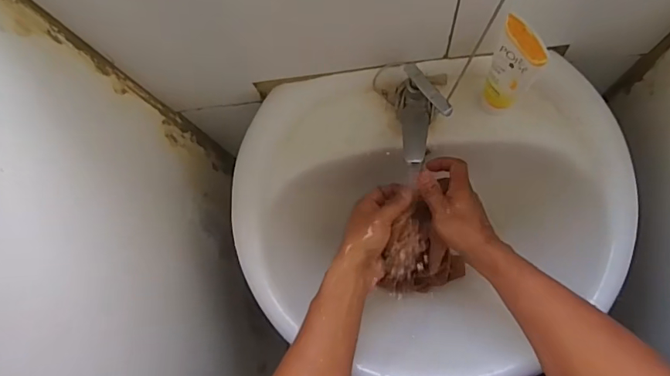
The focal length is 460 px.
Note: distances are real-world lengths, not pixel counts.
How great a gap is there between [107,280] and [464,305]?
42.8 centimetres

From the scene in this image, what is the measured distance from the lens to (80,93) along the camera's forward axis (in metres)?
0.459

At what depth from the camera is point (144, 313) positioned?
0.521 metres

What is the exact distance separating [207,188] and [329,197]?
23.7cm

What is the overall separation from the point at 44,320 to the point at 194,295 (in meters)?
0.272

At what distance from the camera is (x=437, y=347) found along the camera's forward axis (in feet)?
1.806

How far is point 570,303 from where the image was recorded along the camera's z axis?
1.301 feet

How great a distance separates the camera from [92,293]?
433mm

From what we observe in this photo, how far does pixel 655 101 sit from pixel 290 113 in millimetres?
469

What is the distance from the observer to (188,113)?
0.765 metres

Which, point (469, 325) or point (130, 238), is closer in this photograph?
point (130, 238)

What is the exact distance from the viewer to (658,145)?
0.567 metres

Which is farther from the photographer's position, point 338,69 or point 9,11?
point 338,69

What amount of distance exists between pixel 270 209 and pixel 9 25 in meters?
0.296

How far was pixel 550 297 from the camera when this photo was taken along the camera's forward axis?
0.404 m

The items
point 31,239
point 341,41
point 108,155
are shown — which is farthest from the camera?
point 341,41

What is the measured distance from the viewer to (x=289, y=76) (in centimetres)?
59.4

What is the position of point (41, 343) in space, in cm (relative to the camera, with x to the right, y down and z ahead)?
(-23.1, 12.4, 37.3)

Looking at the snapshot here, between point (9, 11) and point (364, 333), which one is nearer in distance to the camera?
point (9, 11)

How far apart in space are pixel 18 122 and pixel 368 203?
13.63 inches

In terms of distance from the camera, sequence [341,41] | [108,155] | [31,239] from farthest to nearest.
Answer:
1. [341,41]
2. [108,155]
3. [31,239]

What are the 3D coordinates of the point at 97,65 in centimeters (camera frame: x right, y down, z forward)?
(-24.1, -12.5, 49.1)

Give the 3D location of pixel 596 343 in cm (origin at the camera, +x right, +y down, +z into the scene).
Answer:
(21.2, 12.6, 35.2)
